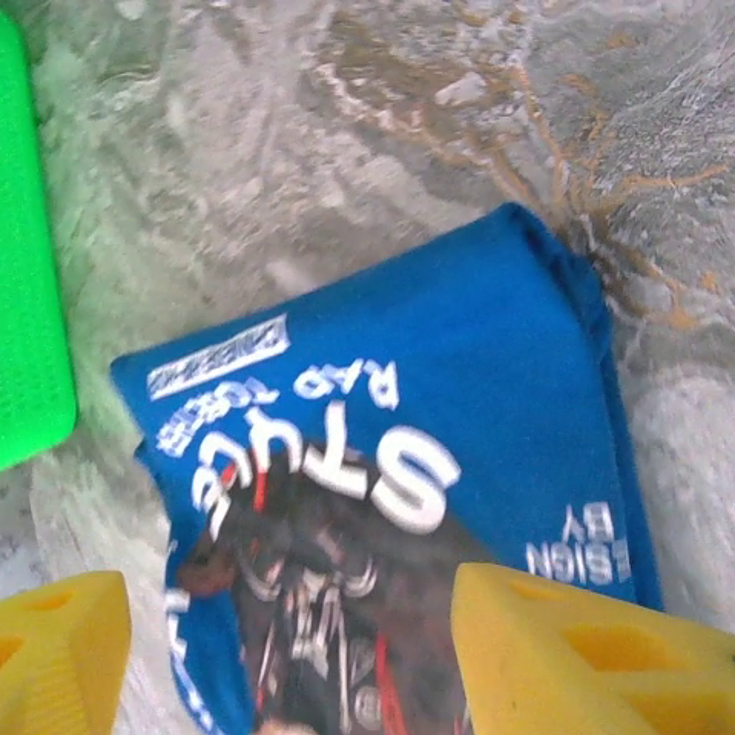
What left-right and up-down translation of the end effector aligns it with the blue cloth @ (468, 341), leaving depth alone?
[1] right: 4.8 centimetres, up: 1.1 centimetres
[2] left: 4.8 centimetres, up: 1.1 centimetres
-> [1] right: 4.8 centimetres, up: 1.1 centimetres
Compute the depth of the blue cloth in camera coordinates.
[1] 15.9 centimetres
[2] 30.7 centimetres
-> [1] 15.9 centimetres
